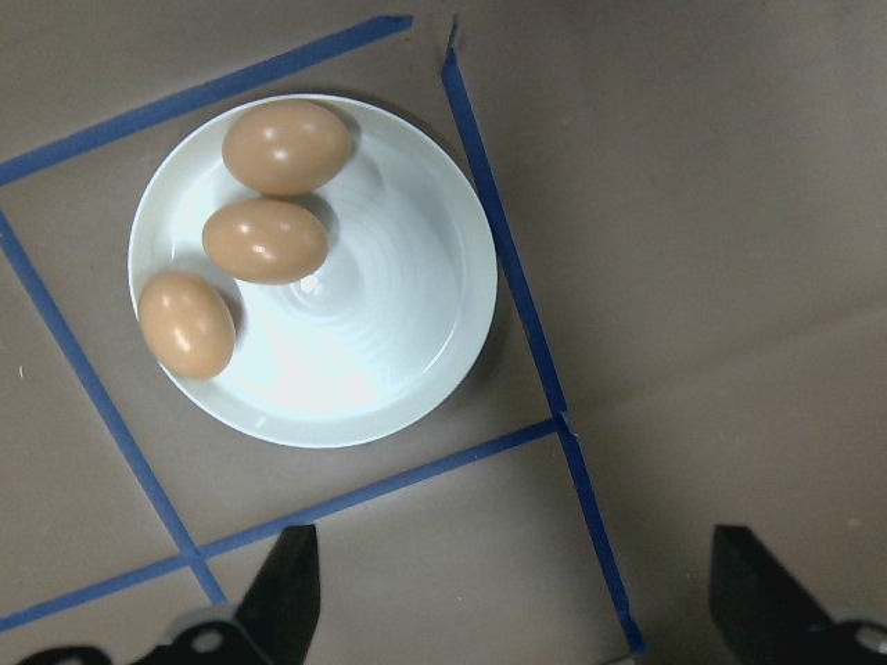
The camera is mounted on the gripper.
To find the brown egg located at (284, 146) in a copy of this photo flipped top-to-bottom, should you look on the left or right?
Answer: left
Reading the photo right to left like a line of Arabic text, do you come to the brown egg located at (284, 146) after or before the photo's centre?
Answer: after
